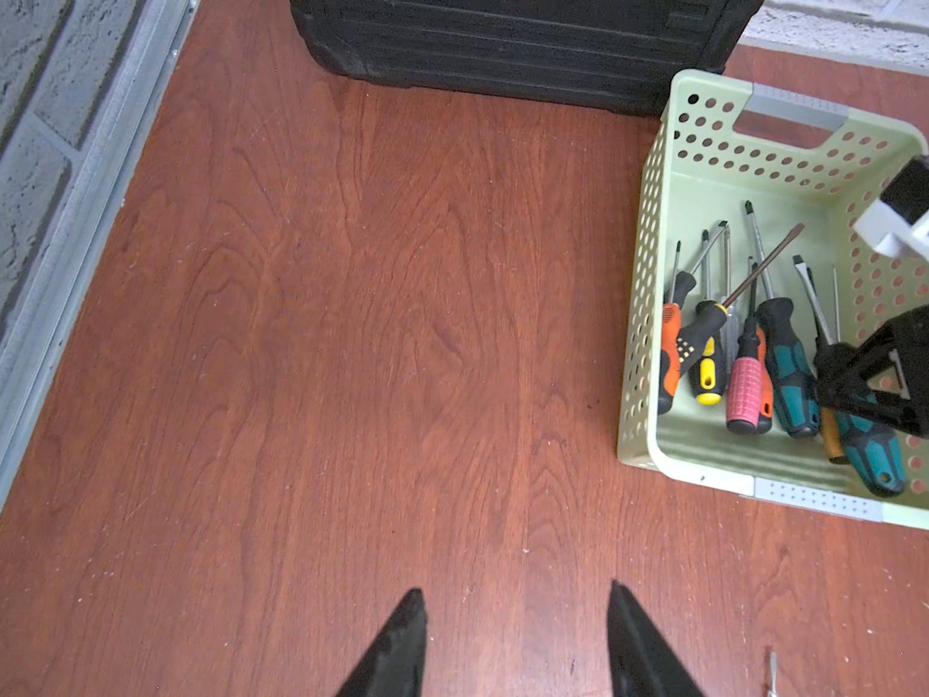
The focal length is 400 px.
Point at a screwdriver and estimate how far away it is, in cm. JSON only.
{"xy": [791, 377], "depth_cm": 31.8}
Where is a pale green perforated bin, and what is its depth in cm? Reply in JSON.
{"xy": [711, 169], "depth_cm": 39.3}
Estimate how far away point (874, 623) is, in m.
0.301
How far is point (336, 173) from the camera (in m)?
0.363
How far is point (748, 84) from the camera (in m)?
0.325
